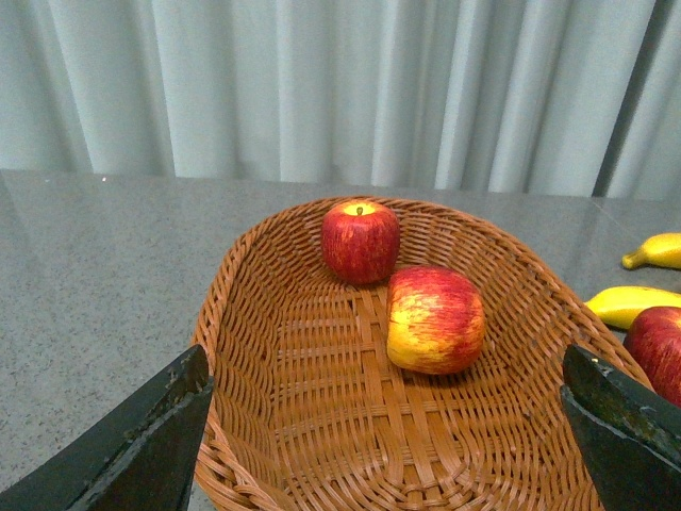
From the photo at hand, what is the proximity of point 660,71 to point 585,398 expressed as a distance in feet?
2.170

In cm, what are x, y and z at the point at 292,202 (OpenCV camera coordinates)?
(-6.6, -8.1, 58.3)

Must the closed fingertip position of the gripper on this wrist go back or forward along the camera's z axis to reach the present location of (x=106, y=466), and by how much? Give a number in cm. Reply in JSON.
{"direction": "back", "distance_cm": 4.0}

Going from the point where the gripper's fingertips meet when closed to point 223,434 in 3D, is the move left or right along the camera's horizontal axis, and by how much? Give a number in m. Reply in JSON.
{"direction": "left", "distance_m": 0.058}

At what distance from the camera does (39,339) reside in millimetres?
326

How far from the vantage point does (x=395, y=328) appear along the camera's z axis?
10.19 inches

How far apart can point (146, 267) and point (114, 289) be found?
1.65 inches

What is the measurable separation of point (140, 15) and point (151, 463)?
69.0 centimetres

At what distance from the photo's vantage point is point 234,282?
0.293 m

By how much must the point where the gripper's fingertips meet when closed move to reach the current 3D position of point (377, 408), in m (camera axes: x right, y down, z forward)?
(0.014, 0.069, 0.160)

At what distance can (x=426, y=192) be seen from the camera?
64.8 cm

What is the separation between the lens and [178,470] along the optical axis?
0.082 m

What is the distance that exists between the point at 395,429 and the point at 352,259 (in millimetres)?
141

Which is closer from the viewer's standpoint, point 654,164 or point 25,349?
point 25,349

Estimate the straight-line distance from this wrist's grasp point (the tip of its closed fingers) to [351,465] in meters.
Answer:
0.154

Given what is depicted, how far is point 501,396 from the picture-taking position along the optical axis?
0.271m

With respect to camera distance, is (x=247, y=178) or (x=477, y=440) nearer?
(x=477, y=440)

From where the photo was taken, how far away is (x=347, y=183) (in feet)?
2.255

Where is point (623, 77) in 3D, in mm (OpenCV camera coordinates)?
(378, -247, 562)

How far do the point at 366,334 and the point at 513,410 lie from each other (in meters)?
0.113

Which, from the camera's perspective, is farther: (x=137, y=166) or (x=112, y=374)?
(x=137, y=166)

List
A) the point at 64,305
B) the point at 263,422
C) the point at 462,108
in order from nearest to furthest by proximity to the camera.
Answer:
the point at 263,422 < the point at 64,305 < the point at 462,108

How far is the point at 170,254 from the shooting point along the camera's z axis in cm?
44.4

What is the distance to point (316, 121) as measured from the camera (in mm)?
619

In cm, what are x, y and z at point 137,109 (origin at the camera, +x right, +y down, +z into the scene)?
(-31.1, -23.5, 64.8)

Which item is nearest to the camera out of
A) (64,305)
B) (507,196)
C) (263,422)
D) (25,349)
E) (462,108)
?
(263,422)

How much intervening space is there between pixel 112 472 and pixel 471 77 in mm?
622
